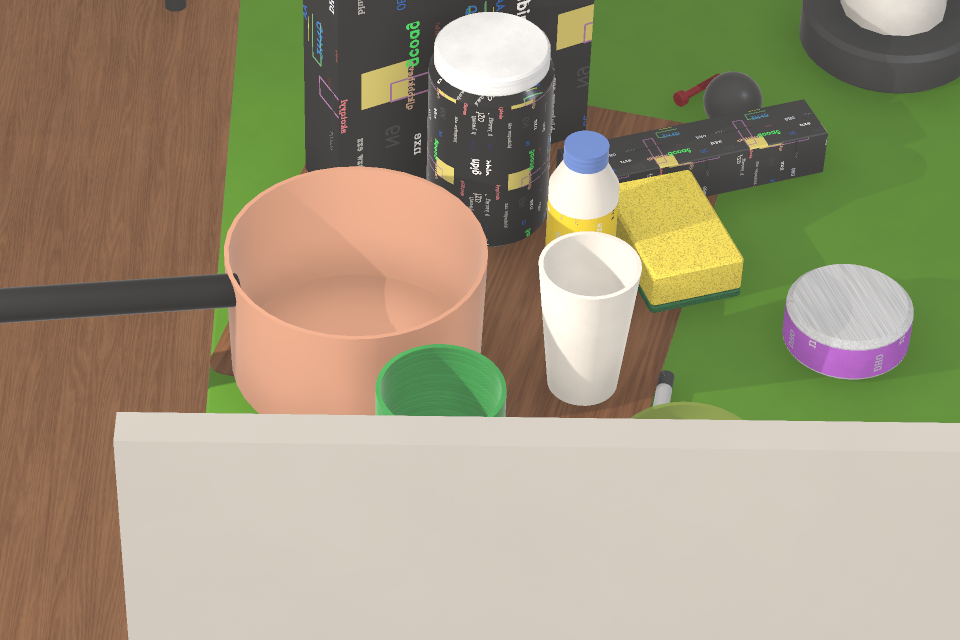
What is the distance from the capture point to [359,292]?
2.03m

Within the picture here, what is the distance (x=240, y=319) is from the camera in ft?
6.27

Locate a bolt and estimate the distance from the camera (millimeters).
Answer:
(685, 95), 2197 millimeters

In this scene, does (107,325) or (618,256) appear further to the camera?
(107,325)

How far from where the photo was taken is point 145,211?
3.46 meters

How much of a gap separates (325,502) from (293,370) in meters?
0.44

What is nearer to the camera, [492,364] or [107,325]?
[492,364]

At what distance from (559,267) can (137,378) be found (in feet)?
4.53

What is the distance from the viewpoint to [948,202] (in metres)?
2.13

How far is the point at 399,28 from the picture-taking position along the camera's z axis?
202.1cm

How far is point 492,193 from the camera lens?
6.689ft

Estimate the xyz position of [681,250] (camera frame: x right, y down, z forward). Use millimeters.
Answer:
(137, -47, 2031)

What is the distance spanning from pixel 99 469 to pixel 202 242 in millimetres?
377

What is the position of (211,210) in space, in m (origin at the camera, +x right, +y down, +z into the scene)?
(-0.311, -0.127, 3.465)

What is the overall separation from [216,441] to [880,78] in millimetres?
916

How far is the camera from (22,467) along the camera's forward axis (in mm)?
3148

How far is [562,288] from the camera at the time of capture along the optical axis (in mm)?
1954

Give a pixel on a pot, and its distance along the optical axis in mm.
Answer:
[316, 279], 2043 mm

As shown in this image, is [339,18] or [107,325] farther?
[107,325]
